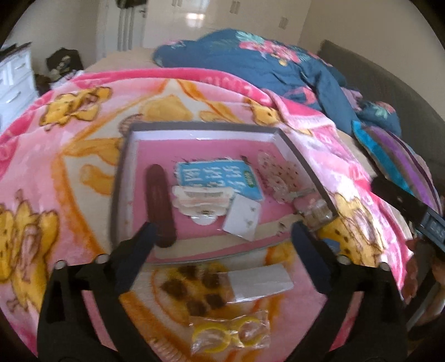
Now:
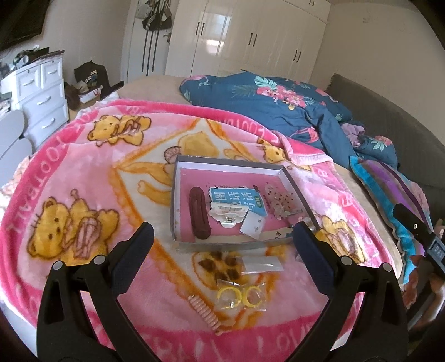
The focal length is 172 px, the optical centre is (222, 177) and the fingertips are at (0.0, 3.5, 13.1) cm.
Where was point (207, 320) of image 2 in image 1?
out of view
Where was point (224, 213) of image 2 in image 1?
[196, 203]
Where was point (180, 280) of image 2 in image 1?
[135, 314]
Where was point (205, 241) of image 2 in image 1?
[169, 251]
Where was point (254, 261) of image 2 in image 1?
[247, 279]
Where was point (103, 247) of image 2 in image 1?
[42, 266]
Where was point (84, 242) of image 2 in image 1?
[25, 259]
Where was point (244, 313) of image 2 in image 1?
[236, 355]
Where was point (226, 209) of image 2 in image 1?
[199, 196]
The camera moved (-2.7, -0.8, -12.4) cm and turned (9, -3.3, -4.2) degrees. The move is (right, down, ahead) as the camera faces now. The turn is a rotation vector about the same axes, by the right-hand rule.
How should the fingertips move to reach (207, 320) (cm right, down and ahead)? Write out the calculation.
Match in image 1: out of view, so can't triangulate
Estimated depth ~ 17.8 cm
Right of the camera ~ -2.1 cm
Down from the camera ~ 20.2 cm
Offset = (right, down, depth) - fingertips = (-2.1, 20.2, 17.8) - (0.0, 3.5, 13.1) = (-2.1, 16.7, 4.7) cm
Is that point where the fingertips would close? no
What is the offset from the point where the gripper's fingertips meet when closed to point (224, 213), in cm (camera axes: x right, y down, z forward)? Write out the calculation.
Match in image 1: (196, 203)
Lens distortion: small
With the camera's turn undone = (196, 203) rotated by (-9, 3.3, 4.2) degrees = (202, 230)
Parallax in x = 202 - 224 = -22 px
Pixels from centre = 202 - 222 = -20 px
Depth = (focal length * move right - pixels from centre * move ahead) / parallax = (172 * (-2.7) - (-20) * (-12.4)) / (-22) = (-464.4 - 248) / (-22) = -712.4 / (-22) = 32.4 cm
Right of the camera = (x - centre x) * depth / focal length = (224 - 222) * 32.4 / 172 = 0.4 cm
Down from the camera = (y - centre y) * depth / focal length = (213 - 177) * 32.4 / 172 = 6.8 cm
Offset = (right, down, depth) - fingertips = (0.4, 6.8, 32.4) - (0.0, 3.5, 13.1) = (0.4, 3.3, 19.3) cm
Is that point where the fingertips would close? no
